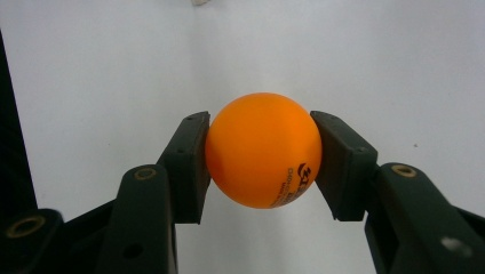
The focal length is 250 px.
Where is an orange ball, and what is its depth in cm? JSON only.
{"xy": [263, 142], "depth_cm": 8.2}
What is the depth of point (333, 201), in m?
0.09
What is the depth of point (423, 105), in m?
0.18
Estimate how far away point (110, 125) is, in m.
0.19
